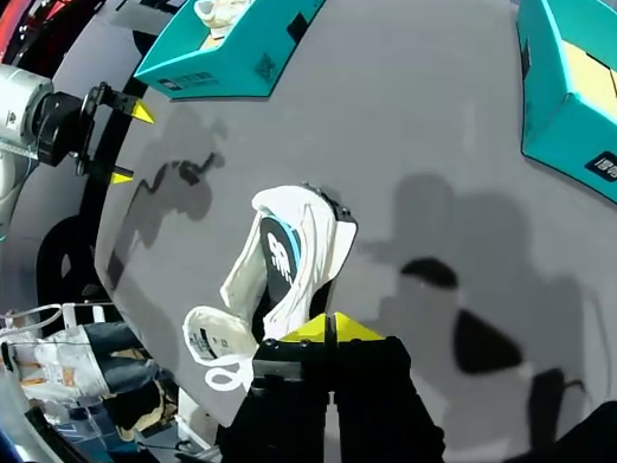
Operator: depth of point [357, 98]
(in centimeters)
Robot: 31.8 cm
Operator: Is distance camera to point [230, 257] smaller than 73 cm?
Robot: yes
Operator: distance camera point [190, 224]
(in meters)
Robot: 0.432 m
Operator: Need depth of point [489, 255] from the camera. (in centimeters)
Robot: 23.1 cm
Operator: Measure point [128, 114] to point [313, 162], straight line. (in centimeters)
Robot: 26.8 cm
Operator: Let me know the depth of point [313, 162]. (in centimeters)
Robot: 33.6 cm
